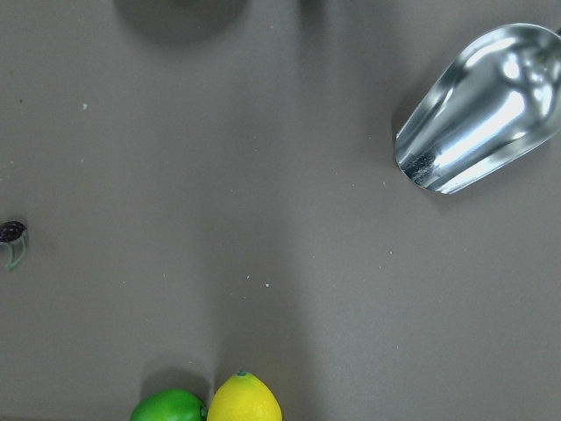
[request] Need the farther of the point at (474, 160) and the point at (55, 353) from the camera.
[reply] point at (55, 353)
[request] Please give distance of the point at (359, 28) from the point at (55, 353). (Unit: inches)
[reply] 16.9
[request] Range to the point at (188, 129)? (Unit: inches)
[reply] 15.1
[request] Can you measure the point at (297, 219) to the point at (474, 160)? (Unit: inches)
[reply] 6.2
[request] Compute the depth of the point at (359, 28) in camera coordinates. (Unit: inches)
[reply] 14.2
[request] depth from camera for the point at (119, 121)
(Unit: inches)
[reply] 15.3
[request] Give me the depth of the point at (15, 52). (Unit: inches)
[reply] 15.7
